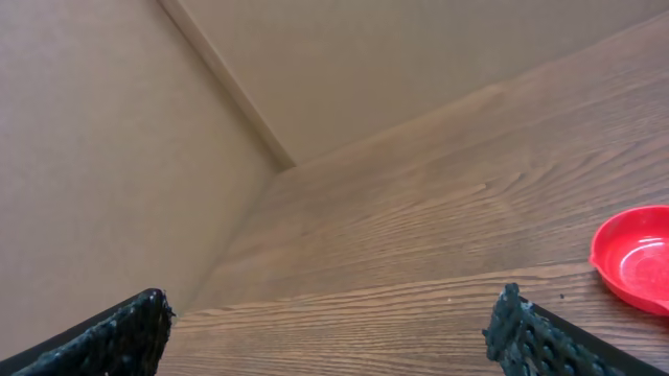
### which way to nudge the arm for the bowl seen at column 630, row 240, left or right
Right.

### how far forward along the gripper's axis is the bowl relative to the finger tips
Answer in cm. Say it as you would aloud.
Eleven centimetres.

